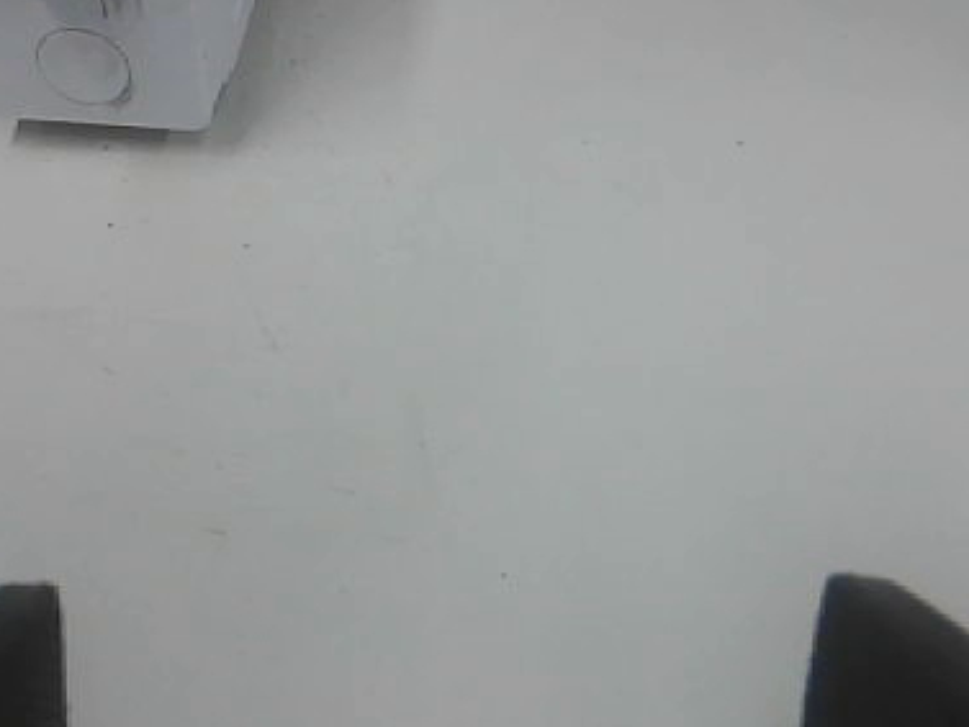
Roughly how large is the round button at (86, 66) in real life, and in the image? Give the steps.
Physical size ≈ 3.5 cm
Edge pixels: (39, 66), (127, 66)
Size in the image = 127 − 39 = 88 px
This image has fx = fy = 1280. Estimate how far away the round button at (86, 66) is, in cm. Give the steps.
Distance from the camera = focal length × physical size / size in the image = 1280 × 3.5 / 88 = 50.9 cm
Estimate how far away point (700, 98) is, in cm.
57.3
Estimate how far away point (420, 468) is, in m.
0.44
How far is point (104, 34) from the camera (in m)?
0.49
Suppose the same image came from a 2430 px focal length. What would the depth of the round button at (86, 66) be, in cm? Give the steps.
Distance from the camera = focal length × physical size / size in the image = 2430 × 3.5 / 88 = 96.6 cm
